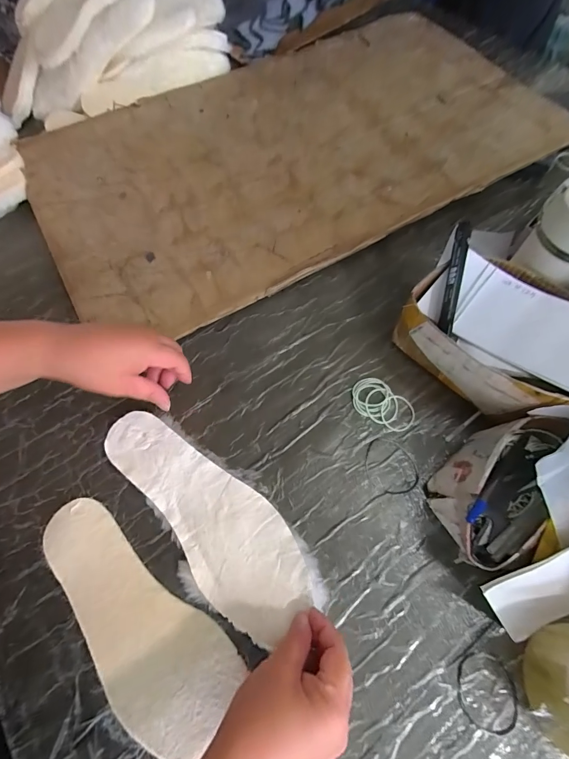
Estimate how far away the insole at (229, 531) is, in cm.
36.3
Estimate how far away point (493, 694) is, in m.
0.304
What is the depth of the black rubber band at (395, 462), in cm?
39.3
